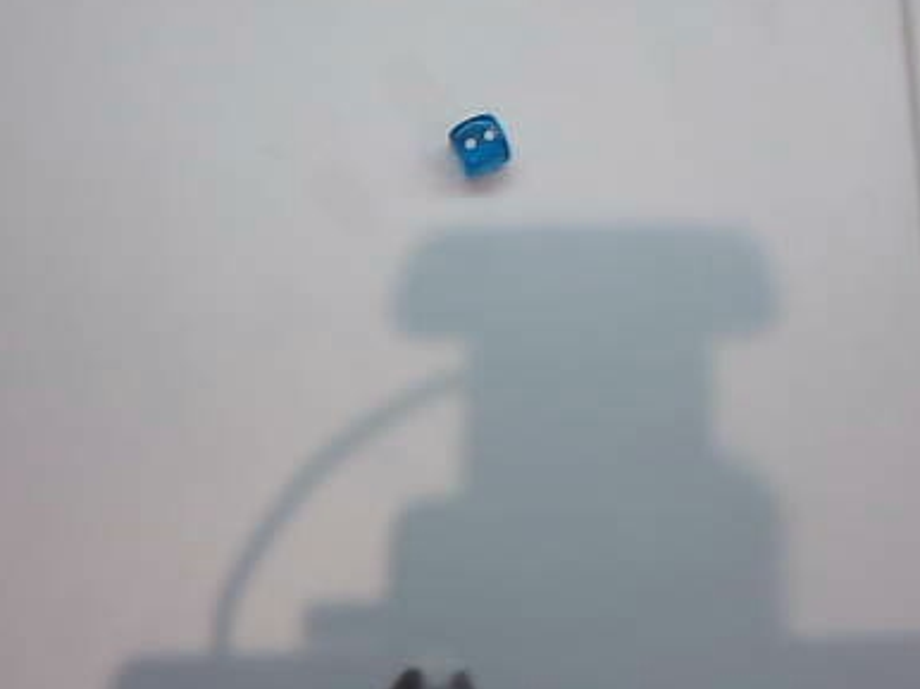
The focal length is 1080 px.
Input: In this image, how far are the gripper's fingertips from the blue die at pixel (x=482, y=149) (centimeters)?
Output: About 16.8 centimeters.
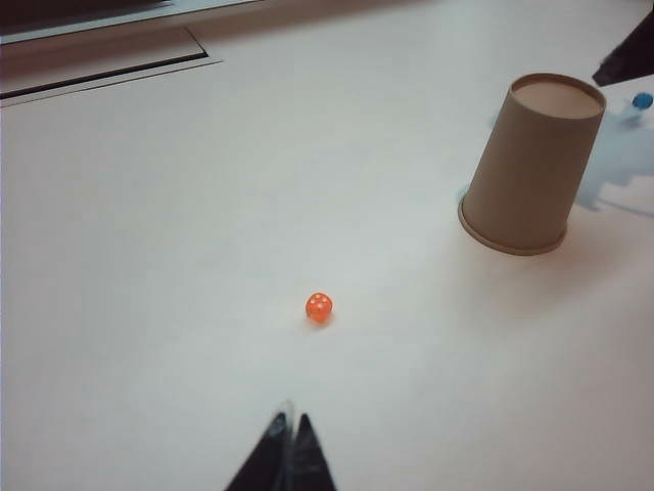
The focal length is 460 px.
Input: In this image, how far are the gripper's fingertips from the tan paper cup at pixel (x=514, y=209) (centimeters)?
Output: About 23.0 centimeters.
